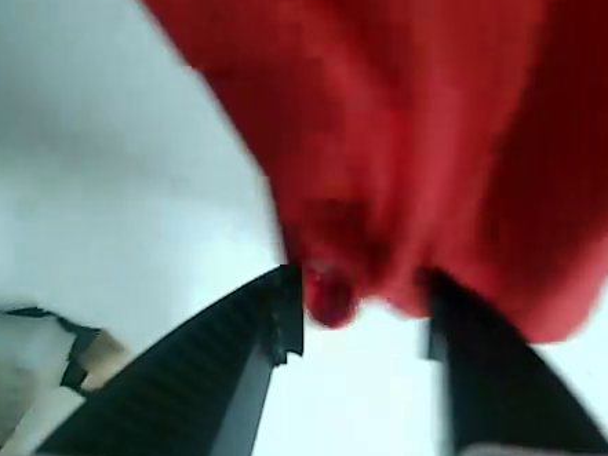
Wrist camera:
### At what distance from the camera does the red shirt seen at (463, 46) appear? Roughly is fine.
4 inches

### Depth check: which is nearer the camera, pixel (554, 212) or pixel (586, 383)?
pixel (554, 212)

### Is it the case that pixel (186, 416) lies farther from the camera than pixel (399, 445)? Reply YES or NO.
NO

### does pixel (513, 340) sit closer to the lens than pixel (141, 193) does
Reply YES or NO.
YES

### Give the 3D distance separating the red shirt seen at (463, 46) and pixel (181, 451). Roughly is fine.
3 inches

